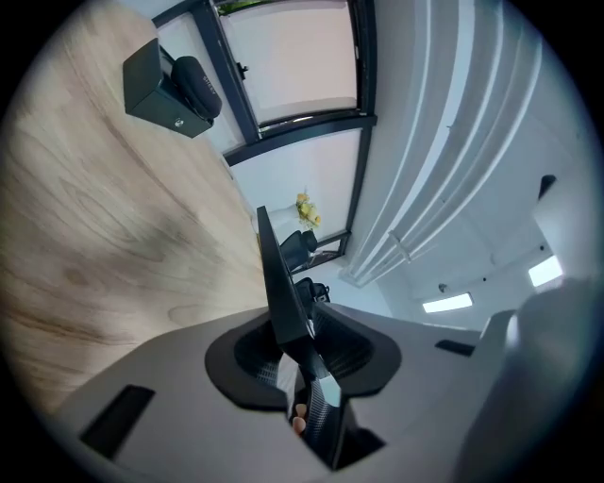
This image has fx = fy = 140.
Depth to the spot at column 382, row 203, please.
1.3 m.
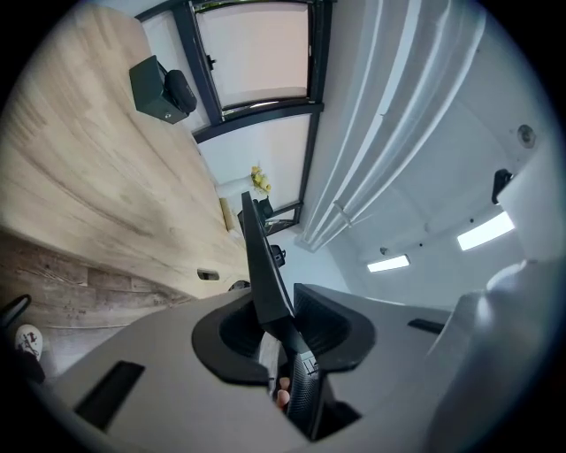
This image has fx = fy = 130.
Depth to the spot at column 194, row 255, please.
0.3 m.
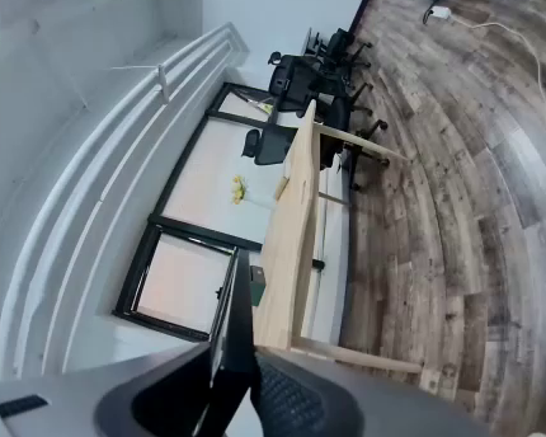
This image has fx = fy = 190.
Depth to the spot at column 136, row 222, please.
1.4 m.
